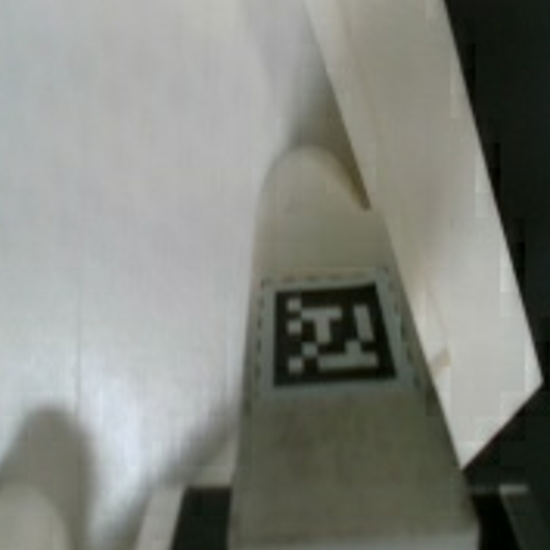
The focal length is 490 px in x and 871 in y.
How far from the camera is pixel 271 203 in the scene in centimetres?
13.6

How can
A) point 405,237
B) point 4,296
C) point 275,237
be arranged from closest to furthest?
point 275,237
point 405,237
point 4,296

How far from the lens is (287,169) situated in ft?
0.46

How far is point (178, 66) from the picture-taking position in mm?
139

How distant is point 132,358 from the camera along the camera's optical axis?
159 millimetres

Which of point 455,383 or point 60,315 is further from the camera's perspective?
point 60,315

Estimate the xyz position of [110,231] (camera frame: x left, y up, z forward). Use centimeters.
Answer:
(4.9, 0.7, 14.9)

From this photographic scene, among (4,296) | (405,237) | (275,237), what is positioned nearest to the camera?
(275,237)

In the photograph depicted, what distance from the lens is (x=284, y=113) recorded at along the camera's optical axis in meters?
0.14

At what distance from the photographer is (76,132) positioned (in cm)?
14.3

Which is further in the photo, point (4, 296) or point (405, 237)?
point (4, 296)

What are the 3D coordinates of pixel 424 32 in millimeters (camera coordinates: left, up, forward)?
(-35, 32, 112)

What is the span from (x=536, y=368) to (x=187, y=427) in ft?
0.35

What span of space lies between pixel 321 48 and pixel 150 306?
74mm

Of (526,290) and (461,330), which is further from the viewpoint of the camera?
(526,290)

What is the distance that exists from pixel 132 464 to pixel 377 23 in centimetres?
11.3

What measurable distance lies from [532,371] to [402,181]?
5.2 centimetres

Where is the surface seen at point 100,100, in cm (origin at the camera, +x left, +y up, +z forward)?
(4.8, 2.7, 14.1)

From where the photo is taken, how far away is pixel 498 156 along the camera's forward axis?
0.485 ft

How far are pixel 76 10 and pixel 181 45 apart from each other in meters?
0.03

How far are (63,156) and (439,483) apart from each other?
12.0 cm

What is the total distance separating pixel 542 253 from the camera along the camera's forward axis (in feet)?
0.51

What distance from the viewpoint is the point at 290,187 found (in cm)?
13.3
